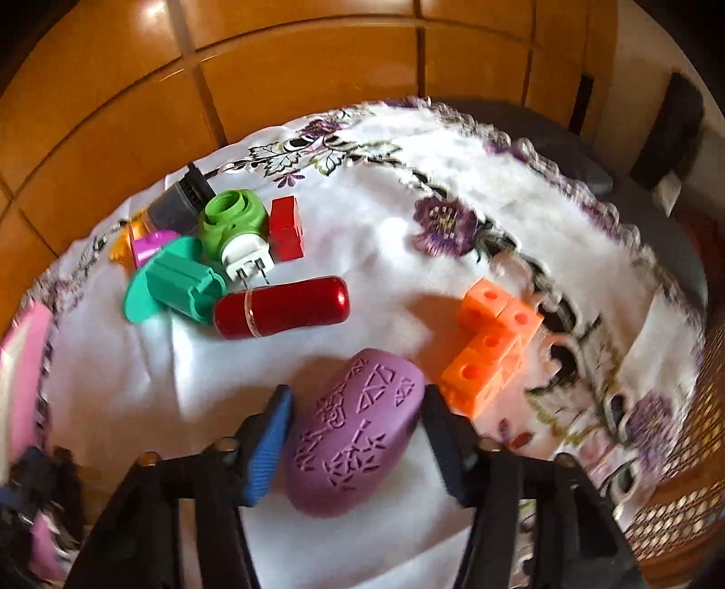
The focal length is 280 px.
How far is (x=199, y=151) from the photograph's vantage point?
331 millimetres

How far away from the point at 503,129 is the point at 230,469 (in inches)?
17.71

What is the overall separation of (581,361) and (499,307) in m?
0.065

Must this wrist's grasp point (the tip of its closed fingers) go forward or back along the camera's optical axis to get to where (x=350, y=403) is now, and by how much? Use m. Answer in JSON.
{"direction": "back", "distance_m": 0.033}

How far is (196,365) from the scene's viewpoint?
0.449 ft

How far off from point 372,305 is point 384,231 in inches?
2.36

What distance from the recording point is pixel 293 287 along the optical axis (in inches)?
5.29

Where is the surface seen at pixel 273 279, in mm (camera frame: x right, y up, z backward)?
(-53, 23, -170)

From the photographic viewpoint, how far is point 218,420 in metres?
0.121

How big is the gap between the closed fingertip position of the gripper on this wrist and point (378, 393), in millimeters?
32

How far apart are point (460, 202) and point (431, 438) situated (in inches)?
6.54

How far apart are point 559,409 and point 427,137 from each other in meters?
0.291

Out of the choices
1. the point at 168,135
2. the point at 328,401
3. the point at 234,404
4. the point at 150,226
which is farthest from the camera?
the point at 168,135

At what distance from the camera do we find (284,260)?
0.173 metres

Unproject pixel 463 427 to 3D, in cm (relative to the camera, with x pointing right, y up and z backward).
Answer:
(3.5, -3.7, -8.3)

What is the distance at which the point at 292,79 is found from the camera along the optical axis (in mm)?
308

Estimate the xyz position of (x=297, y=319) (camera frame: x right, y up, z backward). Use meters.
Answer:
(-0.029, -0.002, -0.135)

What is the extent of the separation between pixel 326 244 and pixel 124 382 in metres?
0.167

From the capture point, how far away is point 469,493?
0.197 feet

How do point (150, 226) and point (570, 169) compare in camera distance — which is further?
point (570, 169)

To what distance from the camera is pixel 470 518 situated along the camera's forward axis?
8.7 centimetres

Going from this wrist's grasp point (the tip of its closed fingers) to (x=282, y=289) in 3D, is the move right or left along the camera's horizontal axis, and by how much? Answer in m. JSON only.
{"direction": "left", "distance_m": 0.038}

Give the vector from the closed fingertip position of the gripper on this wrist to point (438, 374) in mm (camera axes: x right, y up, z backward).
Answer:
(38, 9, 1)

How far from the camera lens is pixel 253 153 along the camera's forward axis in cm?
27.2

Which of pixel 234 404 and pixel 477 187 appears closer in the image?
pixel 234 404

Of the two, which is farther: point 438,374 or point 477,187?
point 477,187

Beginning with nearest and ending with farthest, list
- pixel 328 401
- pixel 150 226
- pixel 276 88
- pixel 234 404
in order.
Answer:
pixel 328 401 < pixel 234 404 < pixel 150 226 < pixel 276 88
